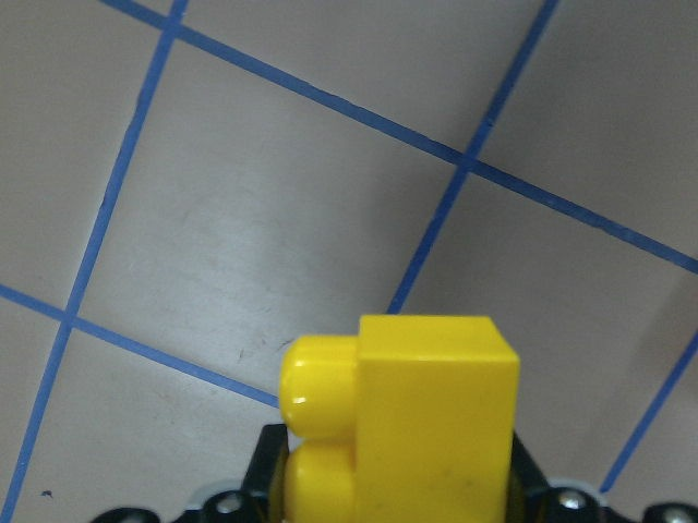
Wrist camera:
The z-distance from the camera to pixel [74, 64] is 37.7 centimeters.
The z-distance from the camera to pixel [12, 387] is 43.1 centimeters.
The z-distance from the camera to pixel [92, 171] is 39.3 centimeters.
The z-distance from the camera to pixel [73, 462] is 44.6 centimeters.
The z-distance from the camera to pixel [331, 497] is 12.9 centimeters.
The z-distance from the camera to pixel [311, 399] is 13.1 centimeters.
